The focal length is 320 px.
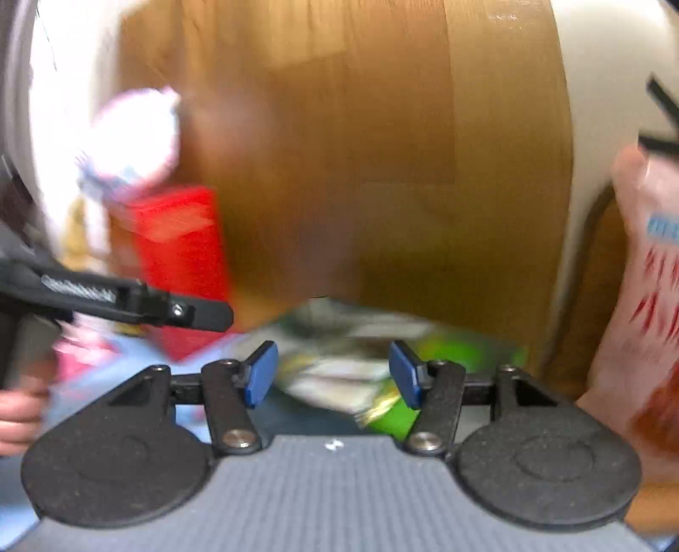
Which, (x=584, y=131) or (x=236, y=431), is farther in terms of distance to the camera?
(x=584, y=131)

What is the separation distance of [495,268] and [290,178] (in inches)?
8.46

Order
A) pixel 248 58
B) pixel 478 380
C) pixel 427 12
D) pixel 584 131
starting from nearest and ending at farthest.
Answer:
pixel 478 380 < pixel 584 131 < pixel 427 12 < pixel 248 58

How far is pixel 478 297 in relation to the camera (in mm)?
249

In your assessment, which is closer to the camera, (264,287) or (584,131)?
(584,131)

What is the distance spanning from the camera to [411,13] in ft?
0.600

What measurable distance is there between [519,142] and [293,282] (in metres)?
0.274

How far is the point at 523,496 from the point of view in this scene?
0.037 meters

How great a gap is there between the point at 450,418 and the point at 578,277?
191 mm

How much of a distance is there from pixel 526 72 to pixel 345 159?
0.173m

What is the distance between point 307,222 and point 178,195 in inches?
5.73

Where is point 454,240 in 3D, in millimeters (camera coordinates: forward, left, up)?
(245, -99, 27)

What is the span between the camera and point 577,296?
0.593ft

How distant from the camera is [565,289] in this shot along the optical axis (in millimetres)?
192

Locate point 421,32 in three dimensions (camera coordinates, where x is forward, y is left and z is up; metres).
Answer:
(0.187, -0.069, 0.188)

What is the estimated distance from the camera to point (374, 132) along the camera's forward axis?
246 millimetres

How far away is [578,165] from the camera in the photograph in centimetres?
15.4

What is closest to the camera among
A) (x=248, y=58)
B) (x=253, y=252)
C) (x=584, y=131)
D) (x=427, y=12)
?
(x=584, y=131)

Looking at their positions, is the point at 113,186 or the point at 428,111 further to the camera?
the point at 113,186

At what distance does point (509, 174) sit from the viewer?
19.9cm

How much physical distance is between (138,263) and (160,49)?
326 mm

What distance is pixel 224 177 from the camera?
359mm

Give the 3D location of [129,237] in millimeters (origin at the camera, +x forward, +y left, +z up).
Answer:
(300, 228, 41)
